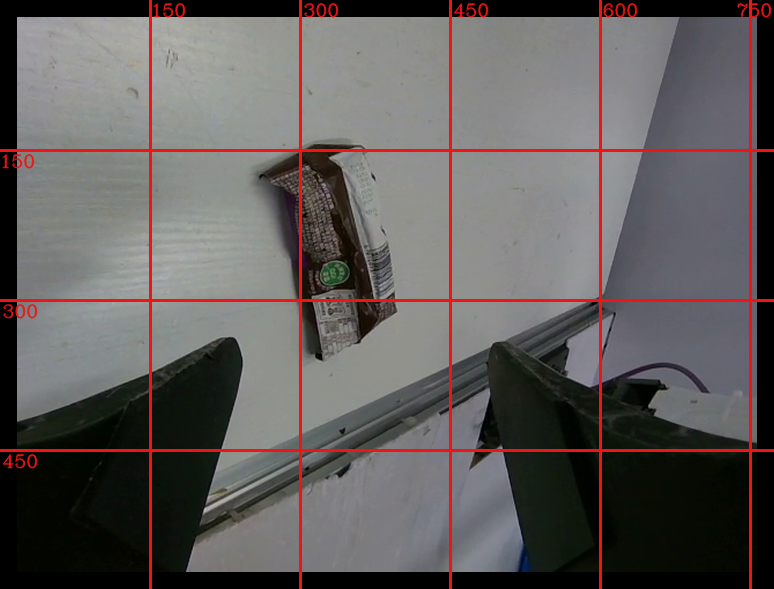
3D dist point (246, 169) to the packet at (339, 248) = 5.9 centimetres
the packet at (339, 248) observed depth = 23.4 centimetres
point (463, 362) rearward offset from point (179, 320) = 21.9 centimetres
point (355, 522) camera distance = 36.6 centimetres
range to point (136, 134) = 17.1 centimetres
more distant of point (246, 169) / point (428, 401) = point (428, 401)
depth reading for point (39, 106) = 14.8 centimetres
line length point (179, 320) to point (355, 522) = 24.6 centimetres
